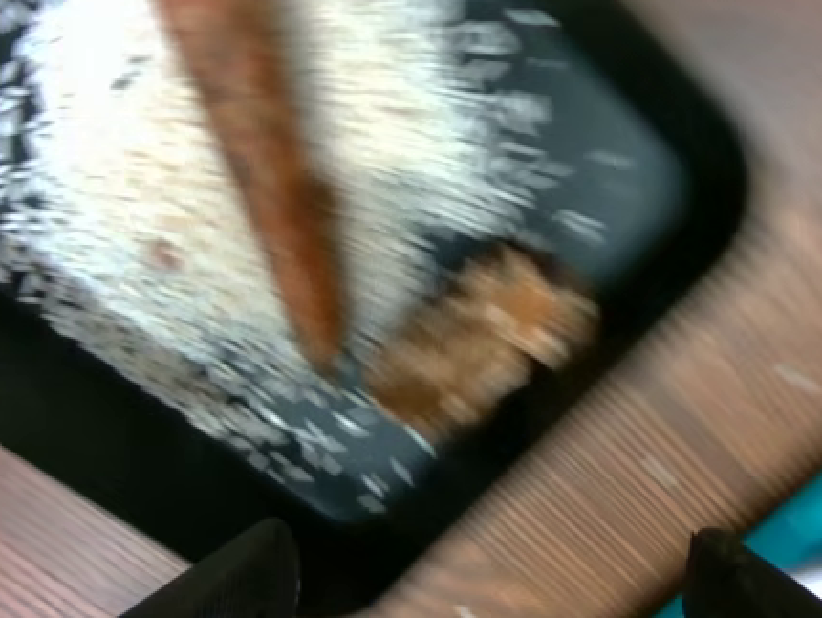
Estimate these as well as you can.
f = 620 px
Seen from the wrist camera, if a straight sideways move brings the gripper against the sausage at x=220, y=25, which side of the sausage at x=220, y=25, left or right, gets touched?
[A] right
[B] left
[A]
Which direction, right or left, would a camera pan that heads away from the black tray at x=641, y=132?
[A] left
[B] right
[A]
